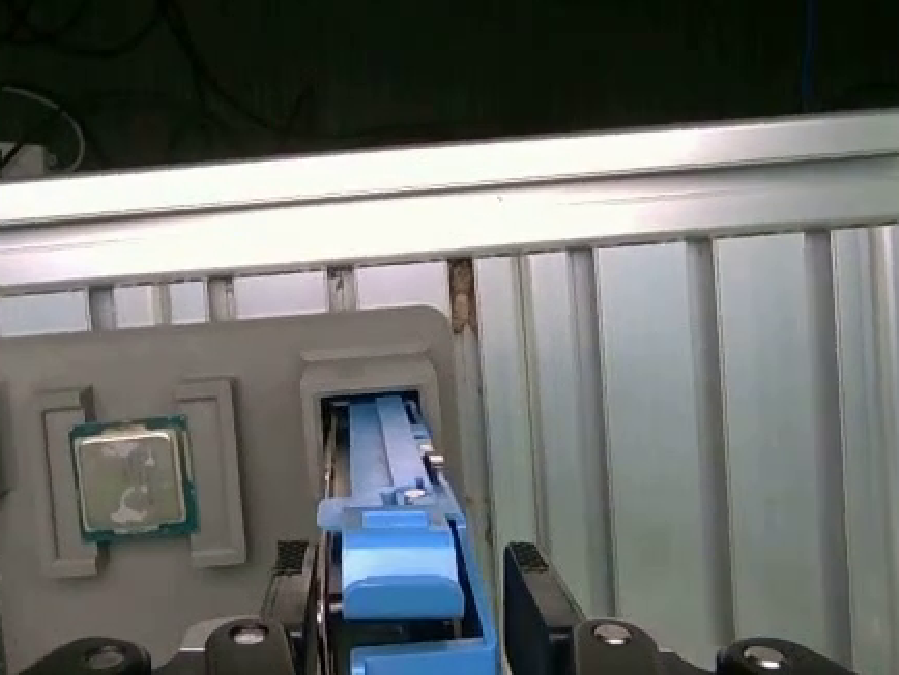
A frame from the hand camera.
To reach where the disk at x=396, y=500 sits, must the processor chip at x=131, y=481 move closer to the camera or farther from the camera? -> closer
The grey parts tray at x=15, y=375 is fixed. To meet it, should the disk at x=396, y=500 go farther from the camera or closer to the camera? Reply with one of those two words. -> farther
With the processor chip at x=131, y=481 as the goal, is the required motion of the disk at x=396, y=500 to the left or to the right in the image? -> left
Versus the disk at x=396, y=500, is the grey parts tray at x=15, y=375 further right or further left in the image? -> left
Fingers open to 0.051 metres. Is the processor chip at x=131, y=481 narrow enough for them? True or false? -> True.
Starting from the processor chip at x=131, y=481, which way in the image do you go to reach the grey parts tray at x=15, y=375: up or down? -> up
